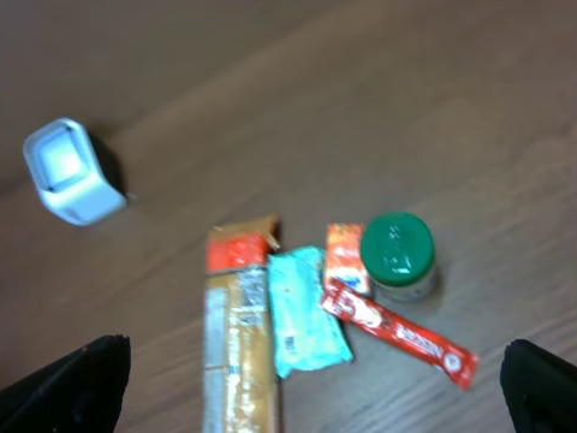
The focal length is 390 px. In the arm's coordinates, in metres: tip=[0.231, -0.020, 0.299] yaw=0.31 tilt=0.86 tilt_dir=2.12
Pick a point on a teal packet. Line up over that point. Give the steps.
Teal packet: pixel (311, 347)
Going straight down, the gripper lands at: (404, 373)
Error right in the picture ≈ -0.090 m
Error up in the picture ≈ 0.024 m
Picture right, in the arm's axes = (cos(yaw), sin(yaw)) = (cos(0.31), sin(0.31)) = (0.952, 0.305)
Picture up, in the arm's axes = (-sin(yaw), cos(yaw)) = (-0.305, 0.952)
Move = error right × picture right + error up × picture up = -0.090 × (0.952, 0.305) + 0.024 × (-0.305, 0.952) = (-0.093, -0.005) m
New position = tip + move = (0.231, -0.020) + (-0.093, -0.005) = (0.138, -0.025) m
Length of the move = √((-0.093)² + (-0.005)²) = 0.093 m
Lined up to begin with (within 0.02 m)? 0.093 ≥ 0.02, so no
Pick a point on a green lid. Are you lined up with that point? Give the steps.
Green lid: pixel (397, 241)
Going straight down, the gripper lands at: (404, 373)
Error right in the picture ≈ 0.006 m
Error up in the picture ≈ 0.107 m
Picture right, in the arm's axes = (cos(yaw), sin(yaw)) = (cos(0.31), sin(0.31)) = (0.952, 0.305)
Picture up, in the arm's axes = (-sin(yaw), cos(yaw)) = (-0.305, 0.952)
Move = error right × picture right + error up × picture up = 0.006 × (0.952, 0.305) + 0.107 × (-0.305, 0.952) = (-0.027, 0.104) m
New position = tip + move = (0.231, -0.020) + (-0.027, 0.104) = (0.204, 0.084) m
Length of the move = √((-0.027)² + 0.104²) = 0.107 m
Lined up (within 0.02 m)? 0.107 ≥ 0.02, so no
